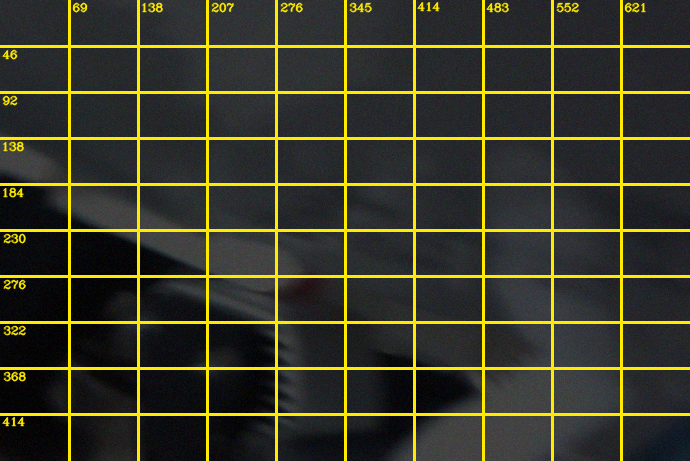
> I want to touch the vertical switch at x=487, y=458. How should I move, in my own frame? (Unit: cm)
3.7 centimetres to the right, 2.6 centimetres down and 1.9 centimetres forward from the fingertips.
